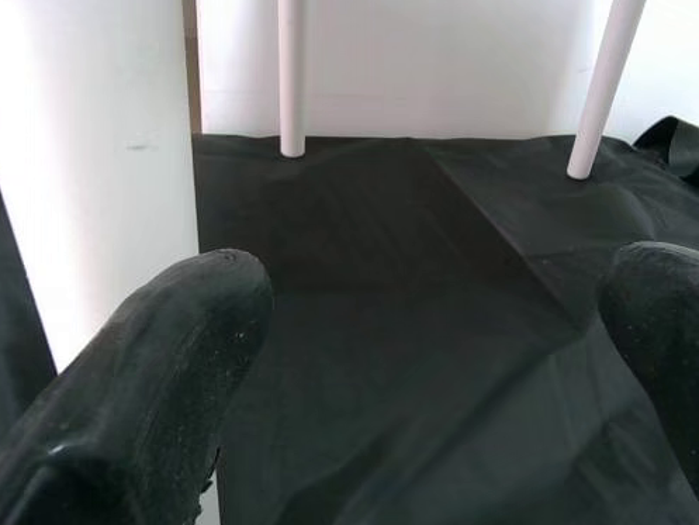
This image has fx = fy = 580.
What's the distance from my viewpoint to the spot at (626,34) (centimetres)? A rough figure will do. Number only.
50
Estimate the distance between the camera and the spot at (312,437). (Unit: centimetres) A rough figure will do. Number only.
30
what is distance of the spot at (241,54) to the camera
(Unit: centimetres) A rough figure will do. Number only.
58
How much is the distance from the spot at (267,524) to the spot at (521,444) (centimetres)? A rough figure will do. Number only.
14
how far away is the spot at (373,380) from the camera in this shot
(Unit: centimetres) A rough figure will do. Number only.
34
Depth of the spot at (477,370) from the viewer (centimetres)? A rough figure will do. Number only.
35
